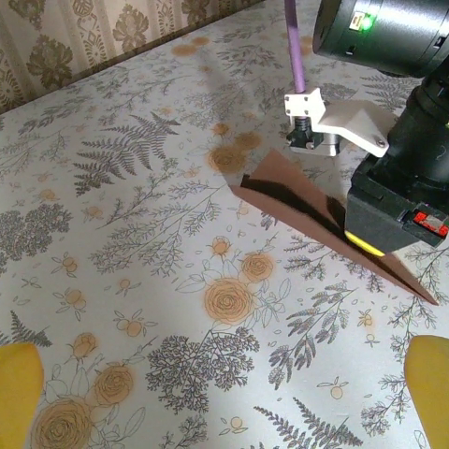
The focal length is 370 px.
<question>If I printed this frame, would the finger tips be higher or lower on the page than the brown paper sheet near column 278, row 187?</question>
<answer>lower</answer>
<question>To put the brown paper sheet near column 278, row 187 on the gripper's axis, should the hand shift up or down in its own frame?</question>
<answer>down</answer>
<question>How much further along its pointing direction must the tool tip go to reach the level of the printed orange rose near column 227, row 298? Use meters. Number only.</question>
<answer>0.175</answer>
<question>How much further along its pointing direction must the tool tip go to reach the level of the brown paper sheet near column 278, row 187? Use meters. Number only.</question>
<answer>0.279</answer>
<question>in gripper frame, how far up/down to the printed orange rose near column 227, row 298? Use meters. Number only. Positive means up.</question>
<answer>-0.114</answer>
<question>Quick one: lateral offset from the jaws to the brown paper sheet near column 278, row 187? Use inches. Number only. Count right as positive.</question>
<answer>2.4</answer>
